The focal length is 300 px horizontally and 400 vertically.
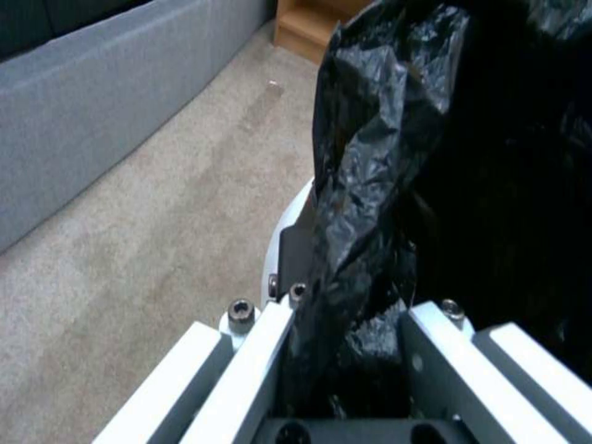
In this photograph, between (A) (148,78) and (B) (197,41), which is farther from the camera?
(B) (197,41)

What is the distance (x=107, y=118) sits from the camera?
0.527 m

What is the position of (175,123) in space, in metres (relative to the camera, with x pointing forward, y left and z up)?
(0.684, 0.273, 0.169)

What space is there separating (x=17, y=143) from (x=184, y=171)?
0.834 ft

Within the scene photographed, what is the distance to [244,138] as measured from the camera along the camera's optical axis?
2.319ft

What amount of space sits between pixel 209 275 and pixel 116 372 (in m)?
0.161

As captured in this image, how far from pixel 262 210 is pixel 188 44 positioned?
0.338 m

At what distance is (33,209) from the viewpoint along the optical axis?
0.454m

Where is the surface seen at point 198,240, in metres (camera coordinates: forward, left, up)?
(0.528, 0.169, -0.023)

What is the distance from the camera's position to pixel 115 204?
53.2 cm

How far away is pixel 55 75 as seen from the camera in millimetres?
425

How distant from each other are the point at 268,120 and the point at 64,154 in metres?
0.432

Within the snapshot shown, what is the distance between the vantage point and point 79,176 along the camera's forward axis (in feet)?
1.676

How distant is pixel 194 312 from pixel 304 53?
2.542 ft

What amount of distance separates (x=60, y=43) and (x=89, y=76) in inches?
1.78

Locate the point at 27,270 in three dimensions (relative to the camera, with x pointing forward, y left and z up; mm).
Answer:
(437, 390, -52)

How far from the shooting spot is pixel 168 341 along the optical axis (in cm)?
42.6

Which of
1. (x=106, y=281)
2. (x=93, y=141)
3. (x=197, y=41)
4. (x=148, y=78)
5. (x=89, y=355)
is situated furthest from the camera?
(x=197, y=41)

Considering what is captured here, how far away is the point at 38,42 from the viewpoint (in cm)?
41.8

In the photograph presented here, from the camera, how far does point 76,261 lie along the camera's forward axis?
1.516 ft

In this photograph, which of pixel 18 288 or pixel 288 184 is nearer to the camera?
pixel 18 288

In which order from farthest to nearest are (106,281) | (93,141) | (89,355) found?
(93,141), (106,281), (89,355)

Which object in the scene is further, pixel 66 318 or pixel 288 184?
pixel 288 184
